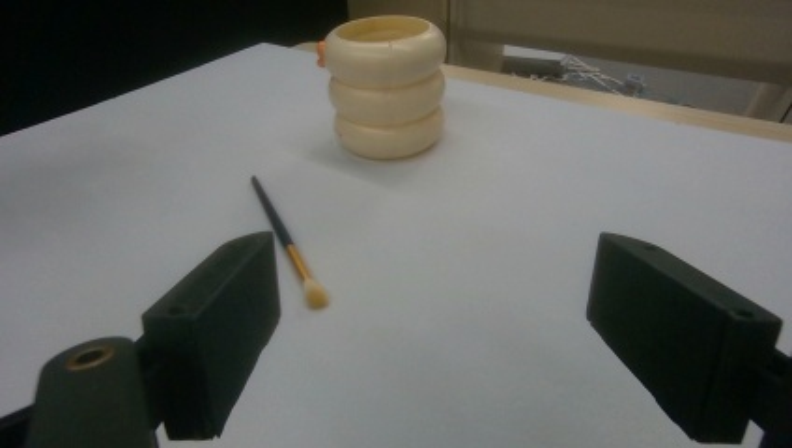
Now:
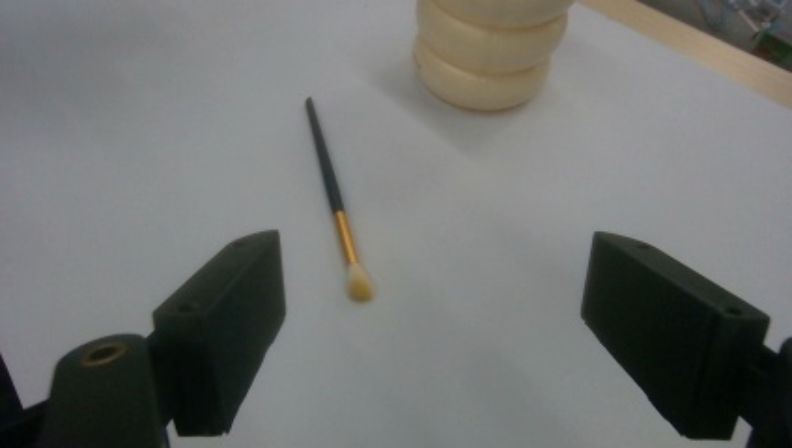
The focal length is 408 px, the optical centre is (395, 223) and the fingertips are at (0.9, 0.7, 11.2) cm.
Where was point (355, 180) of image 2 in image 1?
[300, 222]
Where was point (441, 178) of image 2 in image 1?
[374, 208]
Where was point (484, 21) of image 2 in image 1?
[378, 85]
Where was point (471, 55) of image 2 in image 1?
[376, 113]
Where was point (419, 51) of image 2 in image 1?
[338, 124]
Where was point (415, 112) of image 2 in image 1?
[344, 170]
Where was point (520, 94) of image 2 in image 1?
[426, 137]
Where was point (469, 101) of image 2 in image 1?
[385, 151]
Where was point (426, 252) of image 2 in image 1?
[372, 262]
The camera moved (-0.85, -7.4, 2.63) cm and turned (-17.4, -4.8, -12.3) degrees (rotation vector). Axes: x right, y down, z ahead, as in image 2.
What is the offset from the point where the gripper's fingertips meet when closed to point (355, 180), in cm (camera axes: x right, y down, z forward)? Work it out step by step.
Same point in image 1: (300, 222)
Lens distortion: small
With the camera's turn undone = (300, 222) rotated by (17.4, 4.8, 12.3) degrees = (347, 78)
Disparity in y = 78 - 180 = -102 px
Pixels from centre = 78 - 223 = -145 px
Depth = (focal length * move down - pixels from centre * move ahead) / disparity = (408 * (-7.4) - (-145) * 2.63) / (-102) = (-3019.2 - (-381.35)) / (-102) = -2637.85 / (-102) = 25.9 cm
Right of the camera = (x - centre x) * depth / focal length = (355 - 395) * 25.9 / 408 = -2.5 cm
Down from the camera = (y - centre y) * depth / focal length = (180 - 223) * 25.9 / 408 = -2.7 cm
Offset = (right, down, depth) - fingertips = (-2.5, -2.7, 25.9) - (0.9, 0.7, 11.2) = (-3.4, -3.4, 14.7) cm
Between the fingers? no
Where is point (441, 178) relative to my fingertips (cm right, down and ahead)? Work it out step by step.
Same point in image 1: (374, 208)
Lens distortion: small
With the camera's turn undone = (374, 208) rotated by (17.4, 4.8, 12.3) degrees = (426, 79)
Disparity in y = 79 - 178 = -99 px
Pixels from centre = 79 - 223 = -144 px
Depth = (focal length * move down - pixels from centre * move ahead) / disparity = (408 * (-7.4) - (-144) * 2.63) / (-99) = (-3019.2 - (-378.72)) / (-99) = -2640.48 / (-99) = 26.7 cm
Right of the camera = (x - centre x) * depth / focal length = (441 - 395) * 26.7 / 408 = 3.0 cm
Down from the camera = (y - centre y) * depth / focal length = (178 - 223) * 26.7 / 408 = -2.9 cm
Offset = (right, down, depth) - fingertips = (3.0, -2.9, 26.7) - (0.9, 0.7, 11.2) = (2.1, -3.6, 15.5) cm
Between the fingers? no
